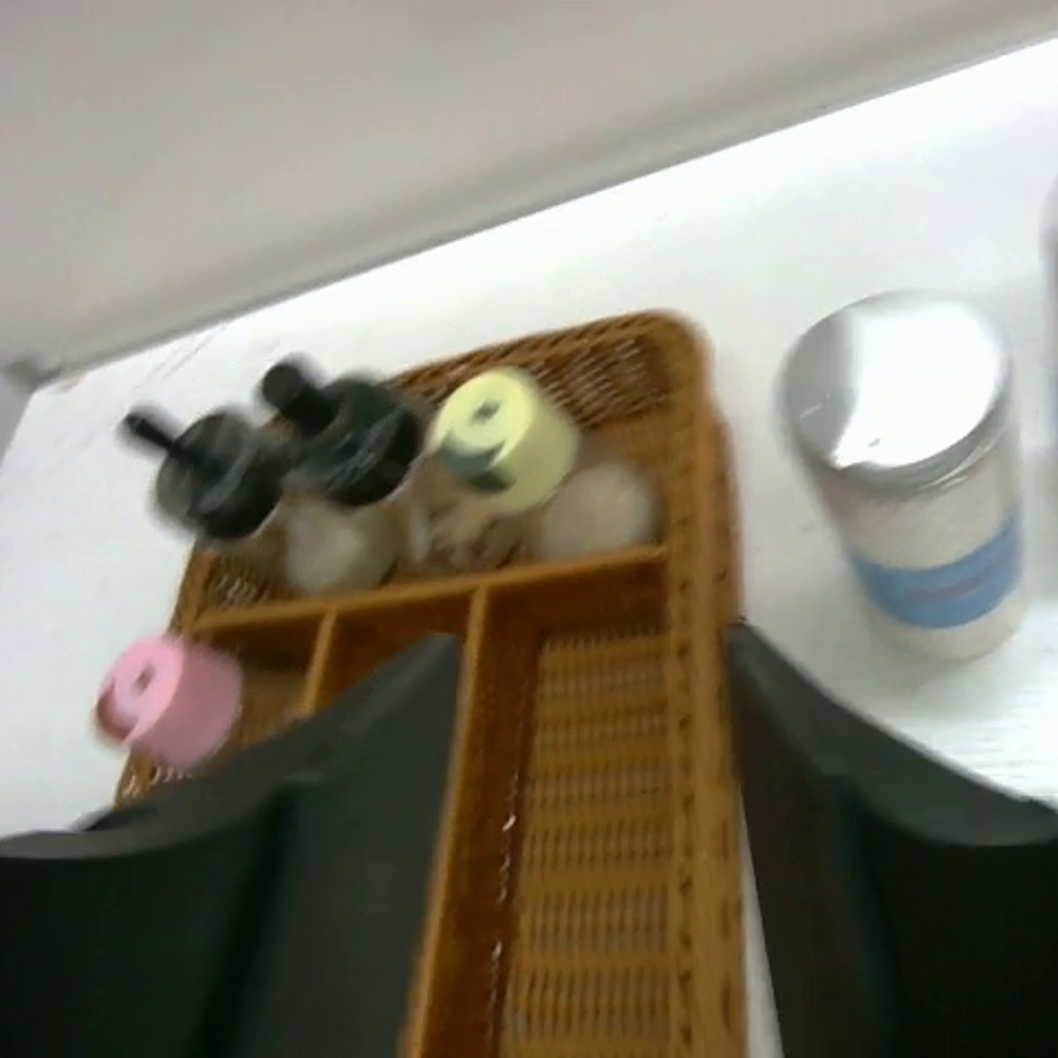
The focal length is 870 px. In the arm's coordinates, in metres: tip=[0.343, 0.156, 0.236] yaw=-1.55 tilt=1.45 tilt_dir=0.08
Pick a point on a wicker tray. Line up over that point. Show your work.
Wicker tray: pixel (583, 931)
Spot straight below the gripper: (859, 872)
Offset right in the image ~ -0.108 m
Offset up in the image ~ -0.013 m
Image right, in the arm's axes = (cos(yaw), sin(yaw)) = (cos(-1.55), sin(-1.55)) = (0.021, -1.000)
Image up, in the arm's axes = (-sin(yaw), cos(yaw)) = (1.000, 0.021)
Move = offset right * image right + offset up * image up = -0.108 * (0.021, -1.000) + (-0.013) * (1.000, 0.021) = (-0.015, 0.108) m
Target = tip + move = (0.343, 0.156) + (-0.015, 0.108) = (0.328, 0.264) m
Length of the move = sqrt((-0.015)**2 + 0.108**2) = 0.109 m
Lined up before the move (within 0.02 m)? 0.109 >= 0.02, so no
